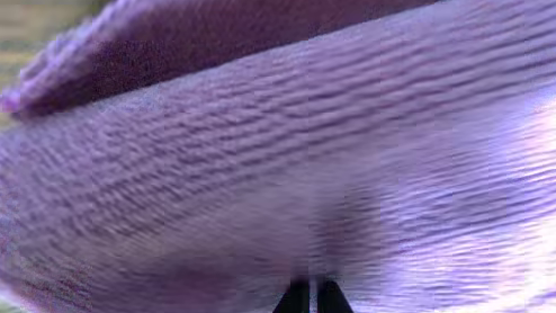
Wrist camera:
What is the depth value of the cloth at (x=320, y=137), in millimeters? 77 millimeters
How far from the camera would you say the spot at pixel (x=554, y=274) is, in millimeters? 94 millimeters
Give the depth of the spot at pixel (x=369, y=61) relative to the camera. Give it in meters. 0.074 meters
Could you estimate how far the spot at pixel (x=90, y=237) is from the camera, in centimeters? 8.2 centimeters
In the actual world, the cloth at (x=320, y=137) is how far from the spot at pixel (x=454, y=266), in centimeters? 4.9 centimeters
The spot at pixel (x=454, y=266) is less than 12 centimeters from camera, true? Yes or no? yes
